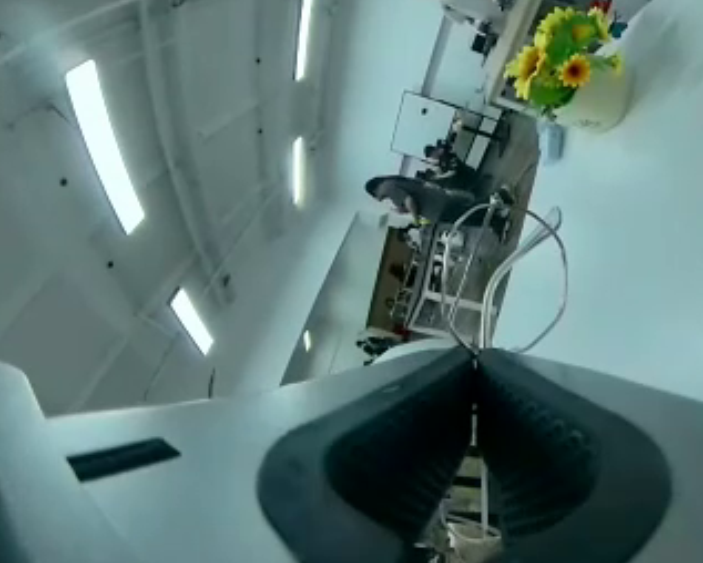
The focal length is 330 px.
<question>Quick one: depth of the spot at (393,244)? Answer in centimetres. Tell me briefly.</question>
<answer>Seen from the camera, the spot at (393,244) lies at a depth of 625.5 centimetres.</answer>
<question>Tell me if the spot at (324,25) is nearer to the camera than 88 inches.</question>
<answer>No</answer>
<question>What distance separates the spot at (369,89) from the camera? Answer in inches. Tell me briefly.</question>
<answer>The spot at (369,89) appears at a camera distance of 197.4 inches.</answer>
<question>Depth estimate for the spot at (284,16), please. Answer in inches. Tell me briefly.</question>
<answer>The estimated depth of the spot at (284,16) from the camera is 148.0 inches.</answer>
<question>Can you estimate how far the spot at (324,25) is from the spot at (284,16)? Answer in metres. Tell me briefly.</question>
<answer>distance from the spot at (284,16) to the spot at (324,25) is roughly 0.926 metres</answer>
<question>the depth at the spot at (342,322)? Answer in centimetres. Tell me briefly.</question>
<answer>Along the camera's viewing axis, the spot at (342,322) is 638.4 centimetres out.</answer>
